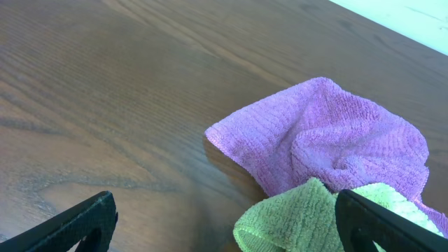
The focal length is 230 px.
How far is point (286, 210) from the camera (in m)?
0.152
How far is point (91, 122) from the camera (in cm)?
21.0
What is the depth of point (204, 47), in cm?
30.8
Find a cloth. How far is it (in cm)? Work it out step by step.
Pixel: (316, 132)
Endpoints: (221, 120), (424, 165)
Size in the image = √((424 - 221)² + (165 - 120)²) = 208 px
Actual size ≈ 21.6 cm
Depth = focal length · actual size / size in the image = 230 · 21.6 / 208 = 23.9 cm
